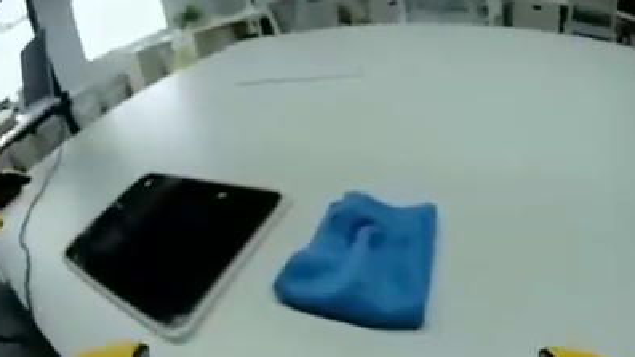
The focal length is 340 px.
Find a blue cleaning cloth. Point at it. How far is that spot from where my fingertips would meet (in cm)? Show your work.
Where the fingertips would meet: pixel (354, 337), depth ≈ 12.8 cm
Blue cleaning cloth: pixel (362, 272), depth ≈ 20.6 cm
Ahead = object depth - fingertip depth = 20.6 - 12.8 = 7.8 cm
Right of the fingertips ≈ 1.1 cm
Down from the fingertips ≈ -1.0 cm
Distance = √(ahead² + right² + down²) = √(7.8² + 1.1² + (-1.0)²) = 7.9 cm
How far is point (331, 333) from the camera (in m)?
0.19
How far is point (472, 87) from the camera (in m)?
0.46
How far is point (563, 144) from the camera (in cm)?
30.4
